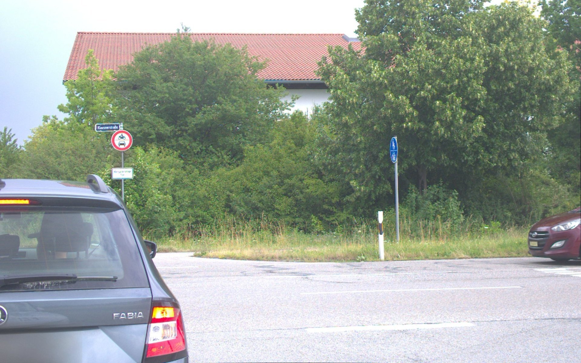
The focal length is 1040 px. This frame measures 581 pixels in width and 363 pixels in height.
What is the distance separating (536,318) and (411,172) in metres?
20.8

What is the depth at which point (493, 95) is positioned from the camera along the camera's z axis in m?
28.9

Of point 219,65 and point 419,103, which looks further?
point 219,65

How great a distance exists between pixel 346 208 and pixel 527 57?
721 cm

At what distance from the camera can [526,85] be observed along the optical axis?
3016cm

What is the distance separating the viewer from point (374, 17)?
31851 mm

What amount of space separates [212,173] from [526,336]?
2633 centimetres

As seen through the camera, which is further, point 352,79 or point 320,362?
point 352,79

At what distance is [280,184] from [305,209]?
1183mm

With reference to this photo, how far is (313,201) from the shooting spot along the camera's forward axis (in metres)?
31.8

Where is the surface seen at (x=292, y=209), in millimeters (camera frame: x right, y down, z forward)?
(128, 968, 31995)

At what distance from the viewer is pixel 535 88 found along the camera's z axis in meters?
31.0

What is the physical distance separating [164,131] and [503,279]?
2112 cm

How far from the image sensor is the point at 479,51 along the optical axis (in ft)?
94.1

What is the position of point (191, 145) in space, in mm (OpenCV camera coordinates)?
(-3410, -1126, 36302)

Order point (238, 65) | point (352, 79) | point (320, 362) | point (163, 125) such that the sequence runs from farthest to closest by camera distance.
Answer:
point (238, 65) > point (163, 125) > point (352, 79) > point (320, 362)

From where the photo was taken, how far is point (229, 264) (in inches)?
828

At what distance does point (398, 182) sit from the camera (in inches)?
1199

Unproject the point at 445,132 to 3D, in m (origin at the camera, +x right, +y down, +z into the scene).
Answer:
(4.34, -1.25, 28.72)

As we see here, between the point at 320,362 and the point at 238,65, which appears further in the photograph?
the point at 238,65

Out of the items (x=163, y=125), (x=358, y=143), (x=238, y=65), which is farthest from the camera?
(x=238, y=65)

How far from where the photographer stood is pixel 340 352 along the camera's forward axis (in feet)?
28.9

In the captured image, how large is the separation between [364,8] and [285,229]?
7.34 meters
